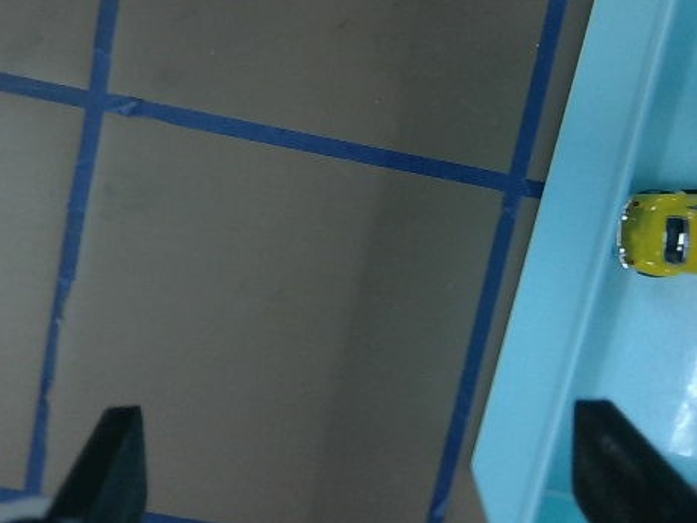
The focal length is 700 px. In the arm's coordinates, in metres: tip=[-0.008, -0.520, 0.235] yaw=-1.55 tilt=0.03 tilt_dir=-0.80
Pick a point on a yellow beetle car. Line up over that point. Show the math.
Yellow beetle car: pixel (690, 231)
Going straight down, the gripper lands at: (316, 235)
Error right in the picture ≈ 0.195 m
Error up in the picture ≈ 0.005 m
Picture right, in the arm's axes = (cos(yaw), sin(yaw)) = (cos(-1.55), sin(-1.55)) = (0.021, -1.000)
Picture up, in the arm's axes = (-sin(yaw), cos(yaw)) = (1.000, 0.021)
Move = error right × picture right + error up × picture up = 0.195 × (0.021, -1.000) + 0.005 × (1.000, 0.021) = (0.009, -0.195) m
New position = tip + move = (-0.008, -0.520) + (0.009, -0.195) = (0.001, -0.715) m
Length of the move = √(0.009² + (-0.195)²) = 0.195 m
Lined up already (within 0.02 m)? 0.195 ≥ 0.02, so no
